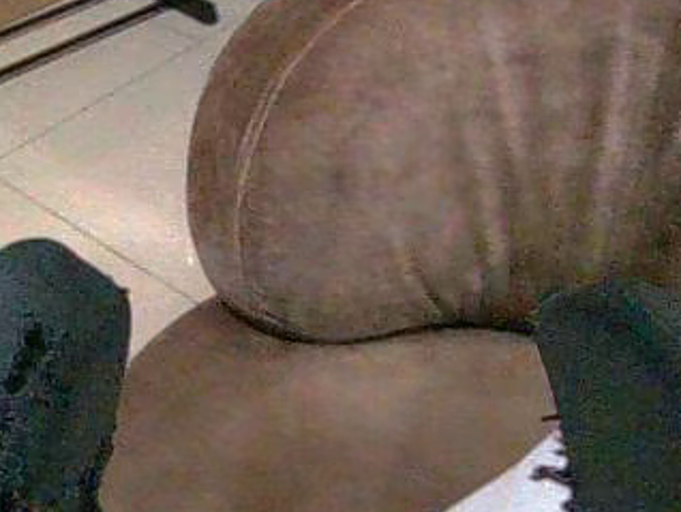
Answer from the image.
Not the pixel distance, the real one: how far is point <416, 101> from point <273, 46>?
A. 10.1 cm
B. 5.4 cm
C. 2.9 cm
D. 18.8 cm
A

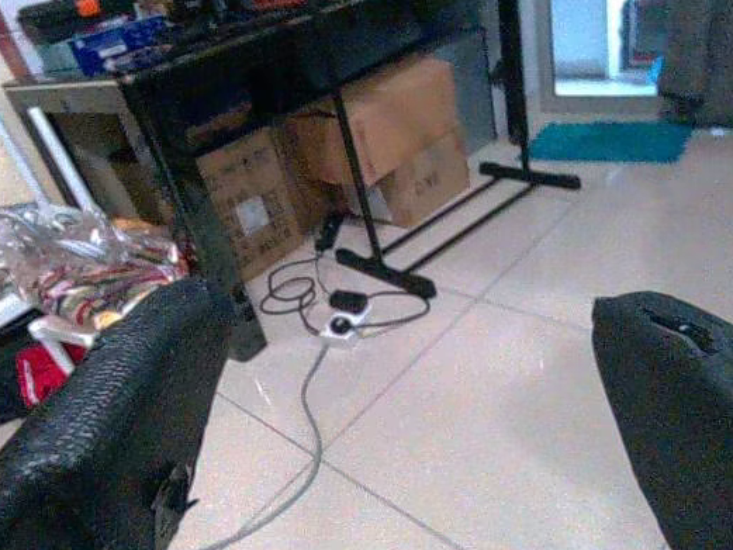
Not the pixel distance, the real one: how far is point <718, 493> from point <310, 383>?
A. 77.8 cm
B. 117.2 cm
B

